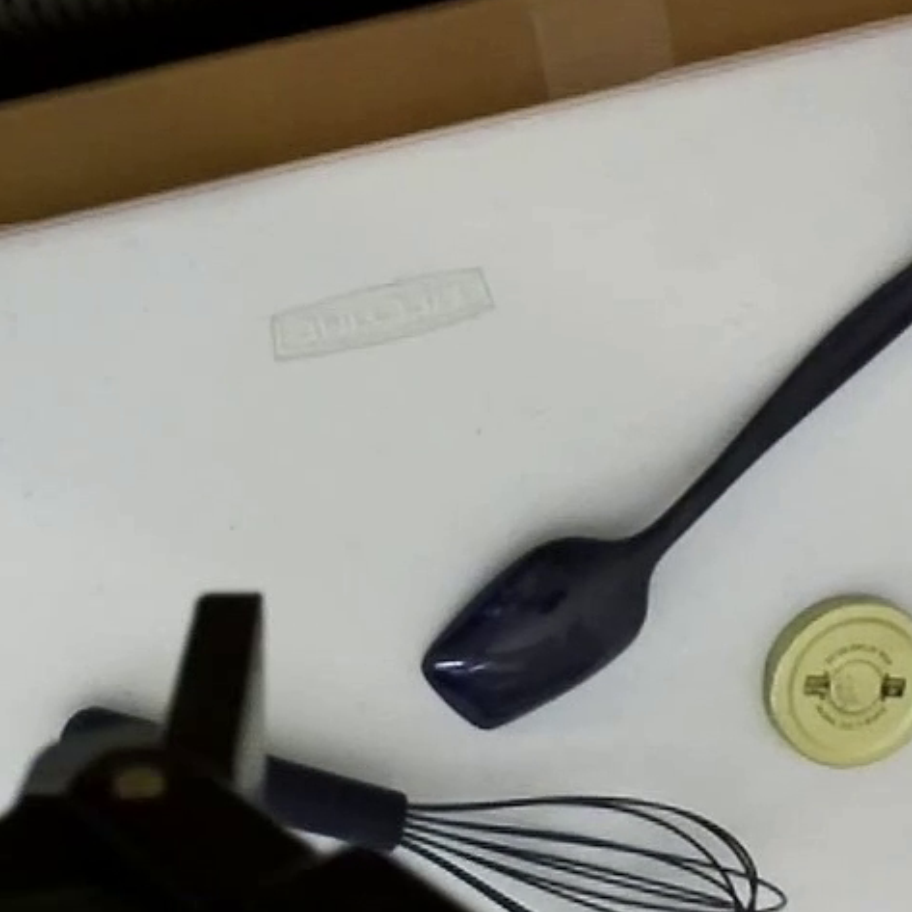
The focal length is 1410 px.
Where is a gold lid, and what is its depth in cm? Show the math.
Position in the image: (855, 654)
Edges: (788, 742), (911, 619)
Size in pixels = √((911 − 788)² + (742 − 619)²) = 174 px
True size ≈ 6.6 cm
Depth = focal length × true size / size in pixels = 1410 × 6.6 / 174 = 53.5 cm
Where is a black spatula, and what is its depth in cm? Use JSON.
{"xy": [546, 625], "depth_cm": 50.2}
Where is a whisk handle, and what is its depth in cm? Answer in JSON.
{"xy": [315, 799], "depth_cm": 50.8}
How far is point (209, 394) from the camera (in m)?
0.483
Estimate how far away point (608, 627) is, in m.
0.505
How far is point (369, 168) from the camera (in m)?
0.473
